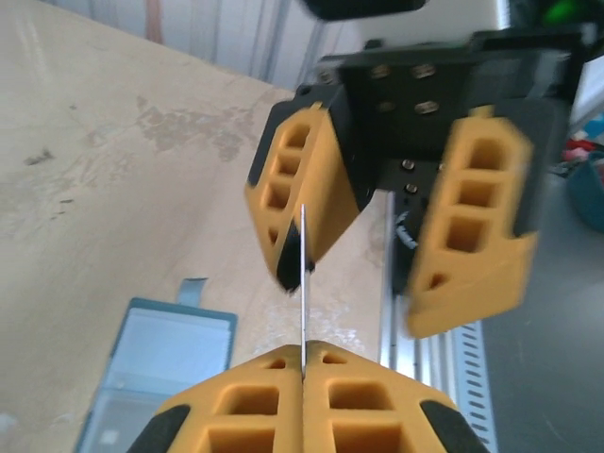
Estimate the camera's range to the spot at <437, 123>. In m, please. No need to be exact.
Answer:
About 0.14m
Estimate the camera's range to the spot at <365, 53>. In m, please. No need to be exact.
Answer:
About 0.14m
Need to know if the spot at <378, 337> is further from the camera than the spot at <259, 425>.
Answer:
Yes
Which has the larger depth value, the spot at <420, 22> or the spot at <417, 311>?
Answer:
The spot at <420, 22>
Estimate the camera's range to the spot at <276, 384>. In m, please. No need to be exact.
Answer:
About 0.07m
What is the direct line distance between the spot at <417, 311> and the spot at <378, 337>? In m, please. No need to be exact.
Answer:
About 0.33m
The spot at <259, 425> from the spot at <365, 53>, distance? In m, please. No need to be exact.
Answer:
About 0.13m
